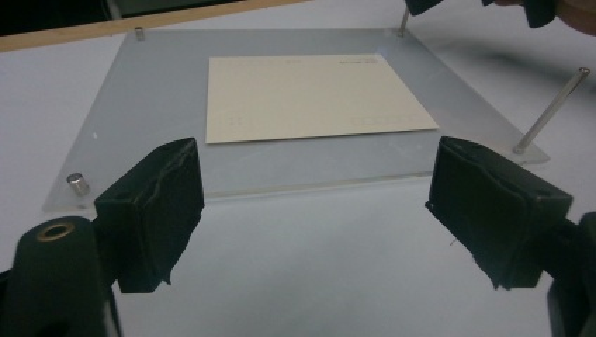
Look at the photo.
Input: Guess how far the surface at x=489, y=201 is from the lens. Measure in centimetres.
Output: 8 centimetres
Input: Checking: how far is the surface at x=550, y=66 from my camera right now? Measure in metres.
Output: 0.36 metres
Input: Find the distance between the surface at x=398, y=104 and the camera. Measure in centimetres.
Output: 27 centimetres
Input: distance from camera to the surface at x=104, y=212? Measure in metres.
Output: 0.06 metres
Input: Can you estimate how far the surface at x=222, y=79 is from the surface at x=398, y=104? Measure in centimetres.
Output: 16 centimetres
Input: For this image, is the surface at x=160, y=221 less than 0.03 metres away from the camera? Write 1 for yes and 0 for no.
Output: 0
